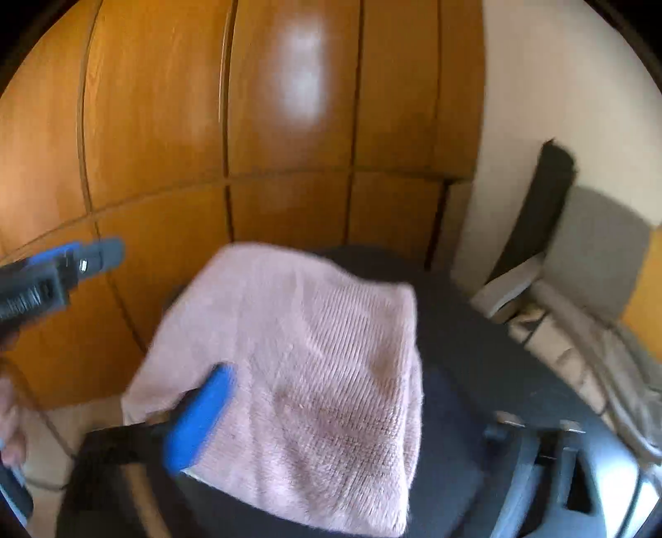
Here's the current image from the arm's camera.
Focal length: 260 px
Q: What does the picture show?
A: A gripper's view of a folded pink knit item on a black surface, with glossy wood panels behind it and a grey cushioned seat to the right.
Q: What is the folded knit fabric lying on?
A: The folded knit fabric is lying on a black surface.
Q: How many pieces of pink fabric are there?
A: There is one piece of pink fabric.
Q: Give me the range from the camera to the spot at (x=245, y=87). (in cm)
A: 48.2
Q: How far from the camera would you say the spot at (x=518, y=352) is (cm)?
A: 36.7
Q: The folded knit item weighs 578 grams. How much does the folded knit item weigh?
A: 578 grams
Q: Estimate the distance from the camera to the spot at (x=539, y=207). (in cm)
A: 80.3
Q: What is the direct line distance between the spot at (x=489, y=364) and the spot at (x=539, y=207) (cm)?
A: 88.9
